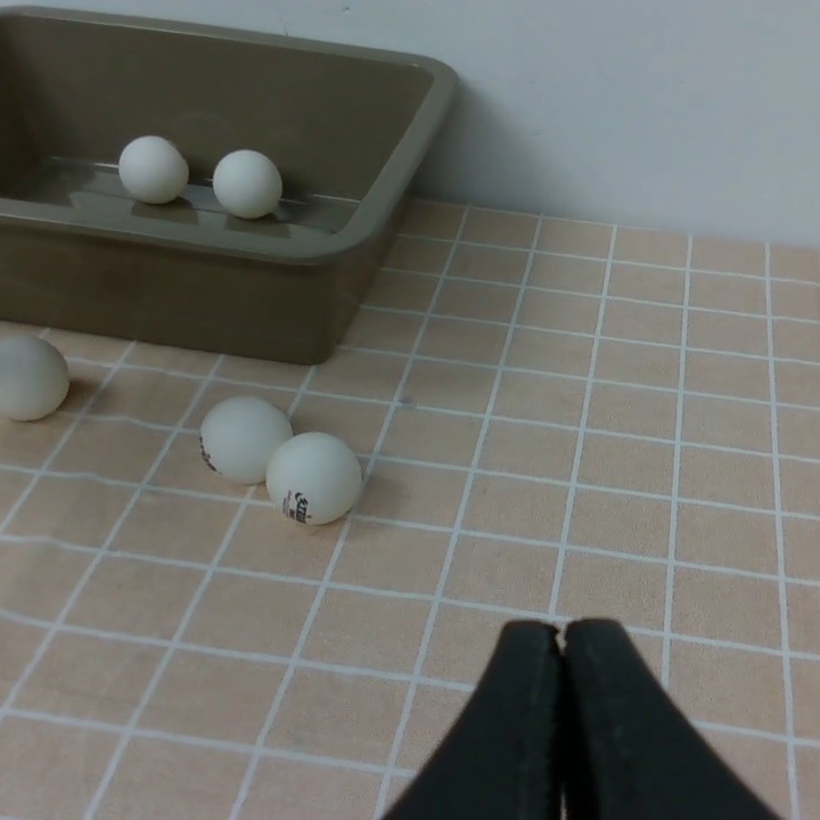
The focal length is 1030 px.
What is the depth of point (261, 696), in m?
0.395
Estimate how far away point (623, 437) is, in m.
0.509
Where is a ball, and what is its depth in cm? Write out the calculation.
Position in the image: (316, 476)
Endpoints: (282, 444), (345, 512)
Size in pixels = sqrt((345 - 282)^2 + (512 - 444)^2) = 93 px
Real size ≈ 4.0 cm
Depth = focal length * real size / size in pixels = 1030 * 4.0 / 93 = 44.3 cm
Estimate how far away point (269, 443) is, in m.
0.456
